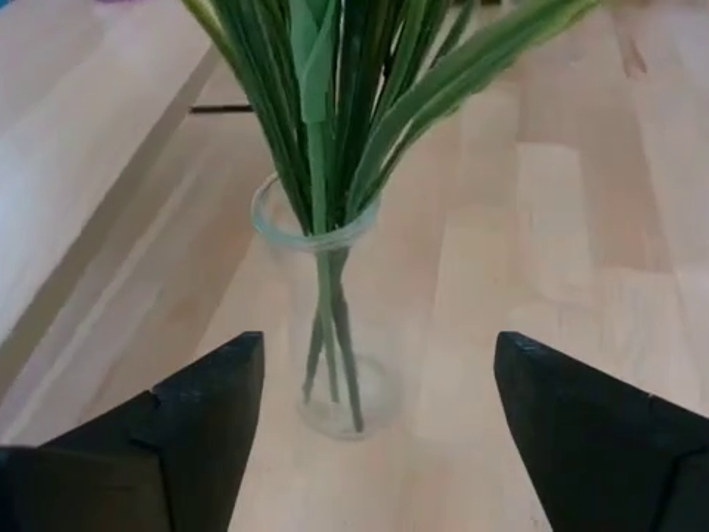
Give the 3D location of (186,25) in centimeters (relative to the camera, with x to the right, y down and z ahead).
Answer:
(-9.9, -14.1, 27.4)

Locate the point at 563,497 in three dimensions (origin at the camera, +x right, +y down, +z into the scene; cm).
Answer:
(3.4, 3.8, 8.0)

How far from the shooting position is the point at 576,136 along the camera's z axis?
0.410 metres

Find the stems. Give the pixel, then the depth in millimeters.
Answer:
(333, 120), 132 millimeters

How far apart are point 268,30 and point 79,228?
95 millimetres

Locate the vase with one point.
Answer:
(333, 319)

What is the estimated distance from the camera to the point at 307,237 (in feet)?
0.516

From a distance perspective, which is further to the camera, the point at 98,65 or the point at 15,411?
the point at 15,411

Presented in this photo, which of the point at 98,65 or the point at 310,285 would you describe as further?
the point at 98,65

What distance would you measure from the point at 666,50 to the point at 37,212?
0.560m

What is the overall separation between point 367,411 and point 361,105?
183 millimetres

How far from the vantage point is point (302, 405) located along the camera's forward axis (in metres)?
0.269

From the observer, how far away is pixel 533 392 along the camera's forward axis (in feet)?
0.289

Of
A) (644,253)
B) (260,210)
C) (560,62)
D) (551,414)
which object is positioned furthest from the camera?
(560,62)

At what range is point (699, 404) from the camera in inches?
10.04

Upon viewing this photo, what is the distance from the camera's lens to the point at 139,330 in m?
0.312

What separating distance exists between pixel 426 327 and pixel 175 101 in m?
0.190

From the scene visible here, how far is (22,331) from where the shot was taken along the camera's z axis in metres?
0.138

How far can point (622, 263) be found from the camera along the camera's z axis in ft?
1.046
